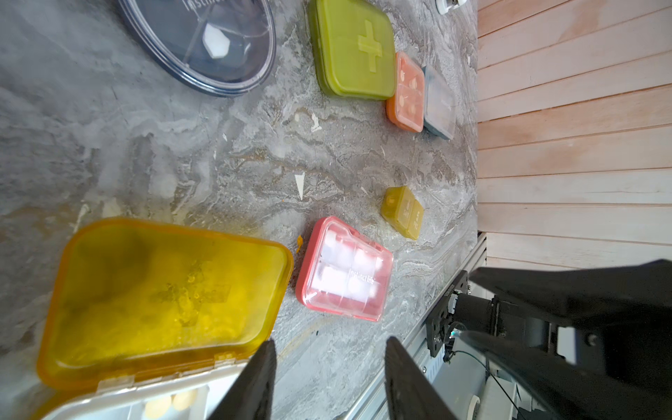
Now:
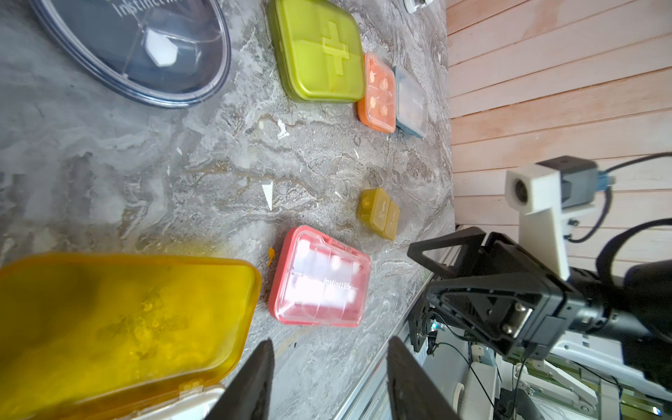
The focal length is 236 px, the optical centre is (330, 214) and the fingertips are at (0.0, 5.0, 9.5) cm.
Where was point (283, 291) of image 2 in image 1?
[310, 278]
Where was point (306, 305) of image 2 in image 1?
[330, 294]
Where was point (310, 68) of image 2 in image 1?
[345, 64]
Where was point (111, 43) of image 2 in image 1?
[175, 36]
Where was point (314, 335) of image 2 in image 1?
[335, 326]
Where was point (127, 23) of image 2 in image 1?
[189, 18]
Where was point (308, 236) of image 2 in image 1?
[335, 227]
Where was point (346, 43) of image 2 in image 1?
[380, 41]
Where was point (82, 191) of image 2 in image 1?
[144, 167]
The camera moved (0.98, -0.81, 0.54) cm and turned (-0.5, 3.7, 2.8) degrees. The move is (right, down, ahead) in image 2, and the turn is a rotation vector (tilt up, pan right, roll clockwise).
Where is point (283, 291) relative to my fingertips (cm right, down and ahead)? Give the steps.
In image 1: (310, 278)
Lens distortion: small
Corrected for the turn = (310, 278) rotated by (0.5, -3.7, -2.8) degrees = (298, 278)
Parallax in x = 298 - 283 = 15 px
Pixels from centre = 298 - 330 = -32 px
Depth = (focal length × move right - pixels from centre × move ahead) / parallax = (236 × 0.98 - (-32) × 0.54) / 15 = (231.28 - (-17.28)) / 15 = 248.56 / 15 = 16.6 cm
Right of the camera ≈ -3.3 cm
Down from the camera ≈ 5.0 cm
Offset = (right, down, depth) - fingertips = (-3.3, 5.0, 16.6) - (0.0, 5.0, 9.5) = (-3.3, 0.0, 7.1) cm
Between the fingers? no
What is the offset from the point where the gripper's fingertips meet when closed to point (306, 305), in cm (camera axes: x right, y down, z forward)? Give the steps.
In image 1: (330, 294)
Lens distortion: small
Corrected for the turn = (330, 294) rotated by (0.5, -3.7, -2.8) degrees = (319, 292)
Parallax in x = 319 - 306 = 13 px
Pixels from centre = 319 - 330 = -11 px
Depth = (focal length × move right - pixels from centre × move ahead) / parallax = (236 × 0.98 - (-11) × 0.54) / 13 = (231.28 - (-5.94)) / 13 = 237.22 / 13 = 18.2 cm
Right of the camera ≈ -1.8 cm
Down from the camera ≈ 6.6 cm
Offset = (right, down, depth) - fingertips = (-1.8, 6.6, 18.2) - (0.0, 5.0, 9.5) = (-1.8, 1.6, 8.7) cm
Between the fingers? no
